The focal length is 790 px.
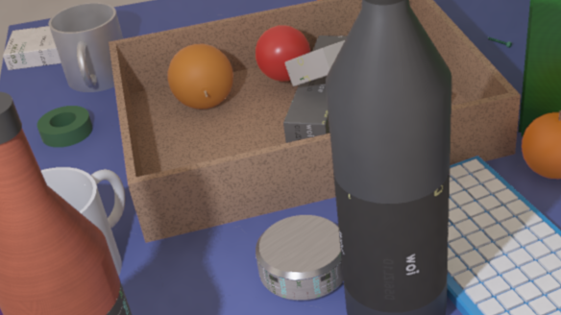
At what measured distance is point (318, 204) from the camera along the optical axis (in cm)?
81.4

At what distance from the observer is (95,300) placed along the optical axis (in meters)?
0.503

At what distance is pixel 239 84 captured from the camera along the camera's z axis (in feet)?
3.341

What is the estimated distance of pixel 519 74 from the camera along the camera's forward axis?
3.180 feet

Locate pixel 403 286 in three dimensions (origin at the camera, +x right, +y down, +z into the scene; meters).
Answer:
(0.097, 0.101, 0.613)

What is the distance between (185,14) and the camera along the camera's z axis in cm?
120.3

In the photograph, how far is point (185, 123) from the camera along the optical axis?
3.144 feet

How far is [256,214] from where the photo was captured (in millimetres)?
808

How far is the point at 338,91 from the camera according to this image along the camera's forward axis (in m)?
0.535

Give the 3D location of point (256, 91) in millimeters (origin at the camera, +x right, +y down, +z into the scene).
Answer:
(-29, -82, 999)

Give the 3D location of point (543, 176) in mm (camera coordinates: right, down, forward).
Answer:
(268, 19, 796)

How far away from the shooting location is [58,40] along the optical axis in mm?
1016
